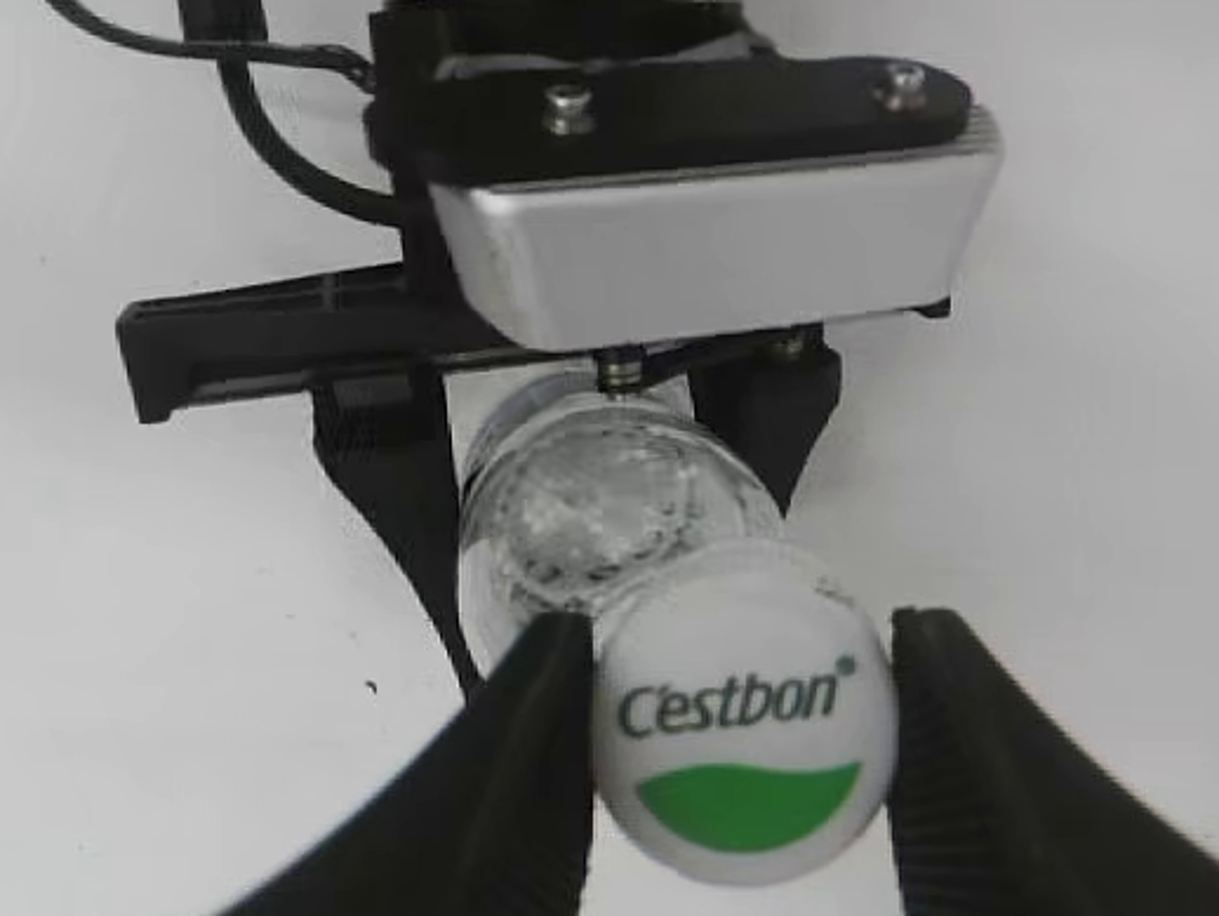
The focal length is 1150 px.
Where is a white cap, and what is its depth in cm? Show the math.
Position in the image: (744, 724)
Opposite edges: (596, 712), (895, 712)
Size in pixels = 895 − 596 = 299 px
Physical size ≈ 2.9 cm
Distance = focal length × physical size / size in pixels = 1150 × 2.9 / 299 = 11.2 cm
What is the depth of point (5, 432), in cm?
27.7
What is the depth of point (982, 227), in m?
0.316
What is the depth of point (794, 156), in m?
0.144
